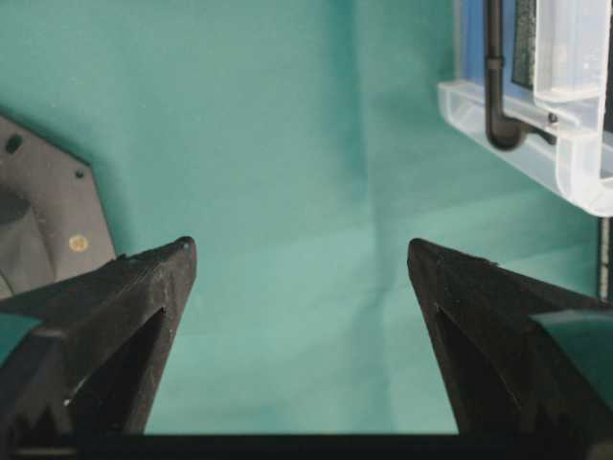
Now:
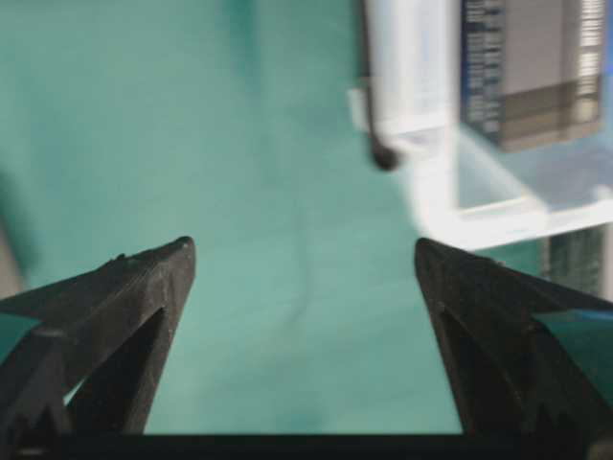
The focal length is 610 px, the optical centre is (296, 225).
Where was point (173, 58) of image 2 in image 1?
[274, 50]
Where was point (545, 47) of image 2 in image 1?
out of view
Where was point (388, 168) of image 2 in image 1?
[507, 147]
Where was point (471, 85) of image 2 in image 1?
hidden
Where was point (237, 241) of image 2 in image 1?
[320, 232]
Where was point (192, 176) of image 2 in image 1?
[282, 167]
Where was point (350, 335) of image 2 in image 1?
[420, 328]
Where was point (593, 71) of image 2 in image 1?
out of view
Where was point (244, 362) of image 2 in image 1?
[317, 357]
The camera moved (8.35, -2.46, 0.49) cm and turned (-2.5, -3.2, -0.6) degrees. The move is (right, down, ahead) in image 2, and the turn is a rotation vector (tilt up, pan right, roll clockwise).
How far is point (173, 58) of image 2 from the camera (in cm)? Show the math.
Match in image 1: (274, 50)
Lens distortion: small
Without the rotation = (274, 50) rotated by (2.5, 3.2, 0.6) degrees = (310, 21)
Shift in x = 310 - 173 = 137 px
Pixels from centre = 310 - 296 = 14 px
Depth = (focal length * move right - pixels from centre * move ahead) / shift = (610 * 8.35 - 14 * 0.49) / 137 = (5093.5 - 6.86) / 137 = 5086.64 / 137 = 37.1 cm
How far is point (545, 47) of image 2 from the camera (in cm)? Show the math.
Match in image 1: out of view, so can't triangulate
Estimated depth ≈ 27.7 cm
